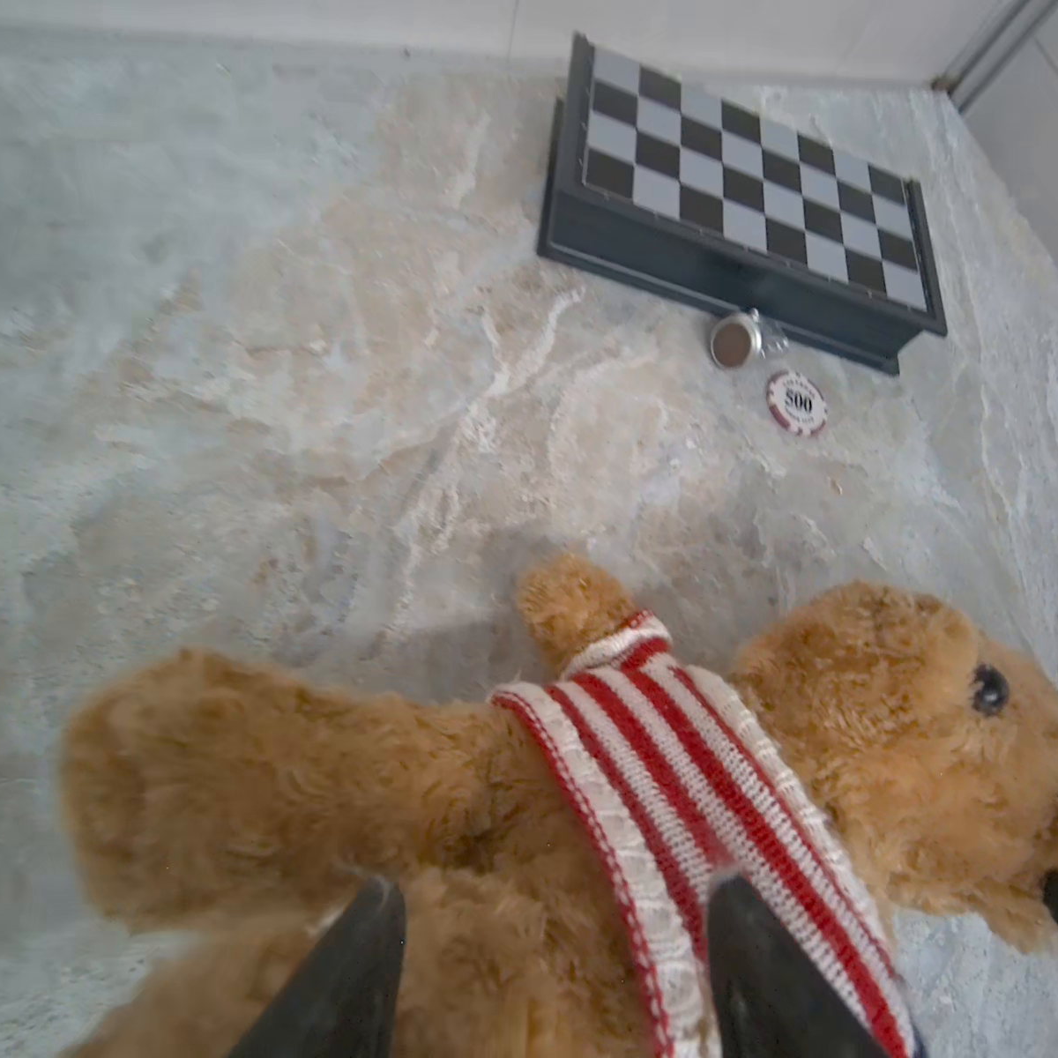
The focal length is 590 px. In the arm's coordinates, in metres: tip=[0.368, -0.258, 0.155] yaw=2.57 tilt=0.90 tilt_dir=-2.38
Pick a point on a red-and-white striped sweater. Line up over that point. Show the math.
Red-and-white striped sweater: pixel (691, 802)
Spot straight below the gripper: (469, 878)
Offset right in the picture ≈ 0.057 m
Offset up in the picture ≈ 0.017 m
Picture right, in the arm's axes = (cos(yaw), sin(yaw)) = (cos(2.57), sin(2.57)) = (-0.841, 0.541)
Picture up, in the arm's axes = (-sin(yaw), cos(yaw)) = (-0.541, -0.841)
Move = offset right · picture right + offset up · picture up = 0.057 · (-0.841, 0.541) + 0.017 · (-0.541, -0.841) = (-0.057, 0.017) m
Goal = tip + move = (0.368, -0.258) + (-0.057, 0.017) = (0.311, -0.241) m
Distance to move = √((-0.057)² + 0.017²) = 0.059 m
Lined up already (within 0.02 m)? 0.059 ≥ 0.02, so no
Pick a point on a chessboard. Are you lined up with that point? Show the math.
Chessboard: pixel (703, 204)
Spot straight below the gripper: (469, 878)
Offset right in the picture ≈ 0.119 m
Offset up in the picture ≈ 0.313 m
Picture right, in the arm's axes = (cos(yaw), sin(yaw)) = (cos(2.57), sin(2.57)) = (-0.841, 0.541)
Picture up, in the arm's axes = (-sin(yaw), cos(yaw)) = (-0.541, -0.841)
Move = offset right · picture right + offset up · picture up = 0.119 · (-0.841, 0.541) + 0.313 · (-0.541, -0.841) = (-0.269, -0.199) m
Goal = tip + move = (0.368, -0.258) + (-0.269, -0.199) = (0.099, -0.457) m
Distance to move = √((-0.269)² + (-0.199)²) = 0.335 m
Lined up (within 0.02 m)? 0.335 ≥ 0.02, so no
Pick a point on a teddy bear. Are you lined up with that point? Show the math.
Teddy bear: pixel (909, 787)
Spot straight below the gripper: (469, 878)
Offset right in the picture ≈ 0.131 m
Offset up in the picture ≈ 0.021 m
Picture right, in the arm's axes = (cos(yaw), sin(yaw)) = (cos(2.57), sin(2.57)) = (-0.841, 0.541)
Picture up, in the arm's axes = (-sin(yaw), cos(yaw)) = (-0.541, -0.841)
Move = offset right · picture right + offset up · picture up = 0.131 · (-0.841, 0.541) + 0.021 · (-0.541, -0.841) = (-0.122, 0.053) m
Goal = tip + move = (0.368, -0.258) + (-0.122, 0.053) = (0.246, -0.205) m
Distance to move = √((-0.122)² + 0.053²) = 0.133 m
Lined up (within 0.02 m)? 0.133 ≥ 0.02, so no
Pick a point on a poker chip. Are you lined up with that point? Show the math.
Poker chip: pixel (791, 391)
Spot straight below the gripper: (469, 878)
Offset right in the picture ≈ 0.191 m
Offset up in the picture ≈ 0.237 m
Picture right, in the arm's axes = (cos(yaw), sin(yaw)) = (cos(2.57), sin(2.57)) = (-0.841, 0.541)
Picture up, in the arm's axes = (-sin(yaw), cos(yaw)) = (-0.541, -0.841)
Move = offset right · picture right + offset up · picture up = 0.191 · (-0.841, 0.541) + 0.237 · (-0.541, -0.841) = (-0.289, -0.096) m
Goal = tip + move = (0.368, -0.258) + (-0.289, -0.096) = (0.079, -0.354) m
Distance to move = √((-0.289)² + (-0.096)²) = 0.305 m
Lined up (within 0.02 m)? 0.305 ≥ 0.02, so no
